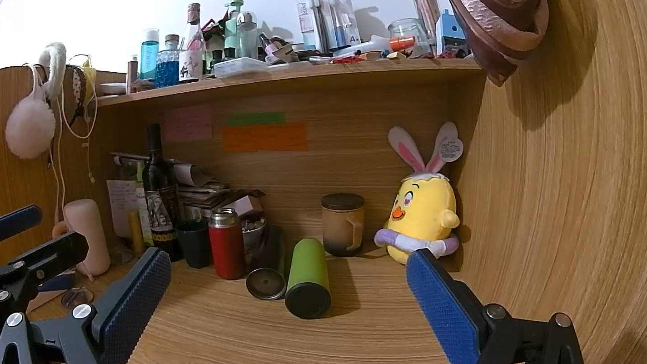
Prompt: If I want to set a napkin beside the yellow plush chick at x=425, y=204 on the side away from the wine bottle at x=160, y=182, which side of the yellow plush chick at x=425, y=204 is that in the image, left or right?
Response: right

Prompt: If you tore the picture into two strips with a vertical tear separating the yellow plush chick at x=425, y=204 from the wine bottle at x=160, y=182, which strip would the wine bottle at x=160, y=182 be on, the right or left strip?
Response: left

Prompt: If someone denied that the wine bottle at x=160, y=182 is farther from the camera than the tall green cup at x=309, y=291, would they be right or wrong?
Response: wrong

